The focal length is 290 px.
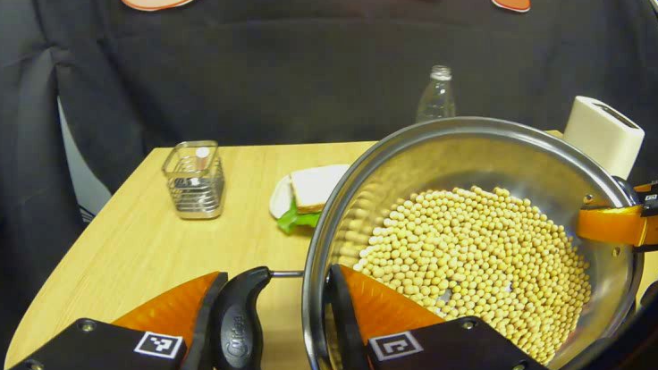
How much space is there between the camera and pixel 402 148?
192 mm

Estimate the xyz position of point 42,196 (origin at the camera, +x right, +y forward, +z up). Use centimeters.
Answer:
(-56.8, 35.5, -6.8)

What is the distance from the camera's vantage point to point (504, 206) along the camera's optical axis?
0.703 ft

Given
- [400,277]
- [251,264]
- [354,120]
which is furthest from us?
[354,120]

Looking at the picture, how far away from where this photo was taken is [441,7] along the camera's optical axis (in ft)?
1.497

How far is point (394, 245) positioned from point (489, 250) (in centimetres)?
8.0

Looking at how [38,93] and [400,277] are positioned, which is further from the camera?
[38,93]

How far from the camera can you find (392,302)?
0.358ft

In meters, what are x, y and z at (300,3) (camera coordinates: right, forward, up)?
(-0.039, 0.432, 0.388)

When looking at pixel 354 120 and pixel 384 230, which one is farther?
pixel 354 120

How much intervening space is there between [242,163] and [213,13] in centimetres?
35.3

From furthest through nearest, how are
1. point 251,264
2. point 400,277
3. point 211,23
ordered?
point 211,23
point 251,264
point 400,277

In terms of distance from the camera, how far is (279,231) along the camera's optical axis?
0.283 m

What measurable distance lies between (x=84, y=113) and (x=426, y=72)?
79.2 cm

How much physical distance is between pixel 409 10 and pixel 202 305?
2.023 ft

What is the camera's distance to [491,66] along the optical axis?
0.560 m

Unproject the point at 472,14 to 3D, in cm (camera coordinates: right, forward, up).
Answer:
(35.5, 47.2, 40.2)

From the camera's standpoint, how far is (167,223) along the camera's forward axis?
27.2 cm

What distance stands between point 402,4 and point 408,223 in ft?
1.648

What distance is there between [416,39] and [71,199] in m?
0.856

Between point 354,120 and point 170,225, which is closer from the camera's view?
point 170,225

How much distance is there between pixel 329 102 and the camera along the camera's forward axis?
1.910ft

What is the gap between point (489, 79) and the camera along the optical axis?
1.919ft
